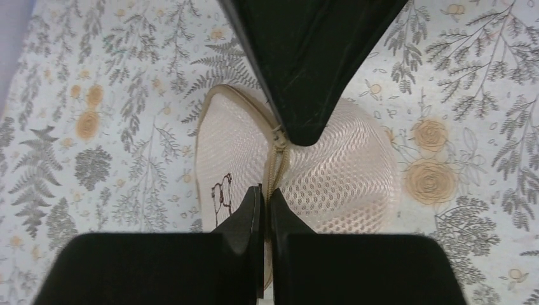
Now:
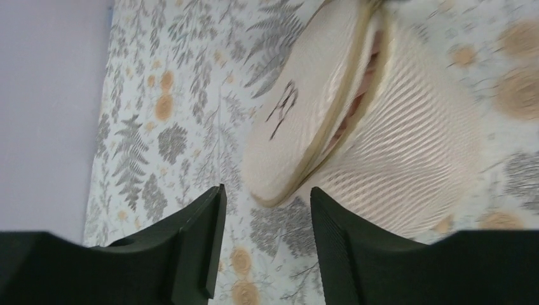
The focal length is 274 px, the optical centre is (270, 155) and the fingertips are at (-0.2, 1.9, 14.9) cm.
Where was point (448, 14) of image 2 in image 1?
[377, 96]
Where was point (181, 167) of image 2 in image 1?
[100, 196]
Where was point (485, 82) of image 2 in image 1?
[400, 164]
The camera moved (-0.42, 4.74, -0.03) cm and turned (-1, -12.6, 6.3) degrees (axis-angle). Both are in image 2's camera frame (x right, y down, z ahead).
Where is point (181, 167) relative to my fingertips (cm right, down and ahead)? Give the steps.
Same point in image 1: (100, 196)
Lens distortion: small
With the camera's turn undone = (100, 196) rotated by (1, 12.6, -6.3) degrees = (179, 201)
Disparity in y = 201 - 167 = 34 px
Pixels from centre = 201 - 155 = 46 px
Depth = (focal length * move down - pixels from centre * move ahead) / disparity = (274 * 4.74 - 46 * (-0.03)) / 34 = (1298.76 - (-1.38)) / 34 = 1300.14 / 34 = 38.2 cm
Right of the camera = (x - centre x) * depth / focal length = (181 - 270) * 38.2 / 274 = -12.4 cm
Down from the camera = (y - centre y) * depth / focal length = (167 - 155) * 38.2 / 274 = 1.7 cm
From the fingertips = (right, down, depth) - fingertips = (-12.4, 1.7, 38.2) - (-0.2, 1.9, 14.9) = (-12.2, -0.2, 23.3) cm
Between the fingers? no
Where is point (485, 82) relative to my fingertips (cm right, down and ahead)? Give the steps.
Same point in image 1: (400, 164)
Lens distortion: small
With the camera's turn undone = (400, 164) rotated by (1, 12.6, -6.3) degrees = (484, 140)
Disparity in y = 140 - 82 = 58 px
Pixels from centre = 140 - 155 = -15 px
Depth = (focal length * move down - pixels from centre * move ahead) / disparity = (274 * 4.74 - (-15) * (-0.03)) / 58 = (1298.76 - 0.45) / 58 = 1298.31 / 58 = 22.4 cm
Right of the camera ≈ 17.8 cm
Down from the camera ≈ -6.1 cm
From the fingertips = (right, down, depth) - fingertips = (17.8, -6.1, 22.4) - (-0.2, 1.9, 14.9) = (18.0, -8.0, 7.5) cm
Between the fingers? no
